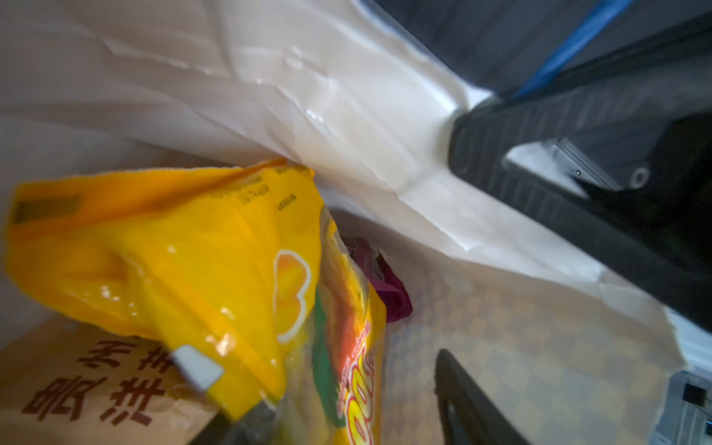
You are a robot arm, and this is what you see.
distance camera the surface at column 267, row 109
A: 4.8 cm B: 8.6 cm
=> B: 8.6 cm
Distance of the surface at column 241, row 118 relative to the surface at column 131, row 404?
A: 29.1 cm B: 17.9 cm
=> B: 17.9 cm
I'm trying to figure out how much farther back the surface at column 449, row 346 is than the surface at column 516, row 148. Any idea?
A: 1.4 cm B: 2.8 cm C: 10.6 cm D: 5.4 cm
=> C: 10.6 cm
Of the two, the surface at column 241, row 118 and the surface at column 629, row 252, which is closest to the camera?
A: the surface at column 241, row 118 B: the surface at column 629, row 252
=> B: the surface at column 629, row 252
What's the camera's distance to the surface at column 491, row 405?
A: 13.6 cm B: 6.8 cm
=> B: 6.8 cm
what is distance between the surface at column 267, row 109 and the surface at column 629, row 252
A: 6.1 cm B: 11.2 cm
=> B: 11.2 cm
